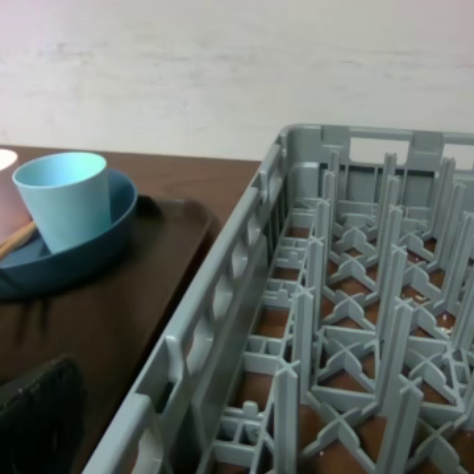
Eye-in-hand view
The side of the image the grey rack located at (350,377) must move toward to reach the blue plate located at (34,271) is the left.
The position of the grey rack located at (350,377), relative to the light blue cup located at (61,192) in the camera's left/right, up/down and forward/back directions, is 22.6 cm to the right, 13.0 cm down and 6.0 cm back.
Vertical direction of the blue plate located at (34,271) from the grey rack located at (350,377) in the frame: up
